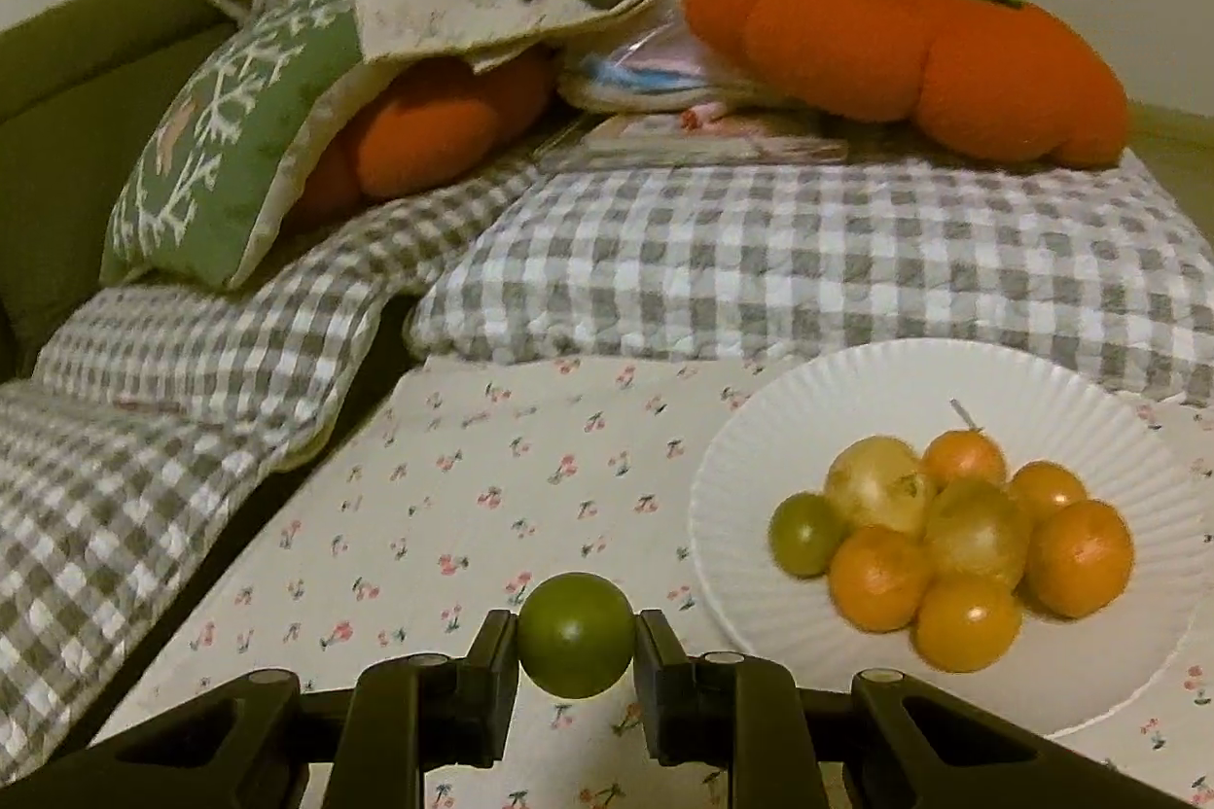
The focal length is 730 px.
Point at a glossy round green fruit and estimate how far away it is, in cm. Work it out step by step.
Position in the image: (577, 618)
Edge pixels: (575, 573), (575, 699)
Size in the image = 699 - 573 = 126 px
True size: about 2.5 cm
Depth = focal length * true size / size in the image = 730 * 2.5 / 126 = 14.5 cm
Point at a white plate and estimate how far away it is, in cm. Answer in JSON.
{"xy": [1063, 676], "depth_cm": 19.2}
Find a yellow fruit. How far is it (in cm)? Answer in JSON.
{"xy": [971, 618], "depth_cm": 20.6}
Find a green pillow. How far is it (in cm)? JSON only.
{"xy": [241, 136], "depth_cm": 46.6}
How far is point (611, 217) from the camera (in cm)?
44.1
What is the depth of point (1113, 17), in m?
1.307
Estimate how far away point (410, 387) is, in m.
0.470
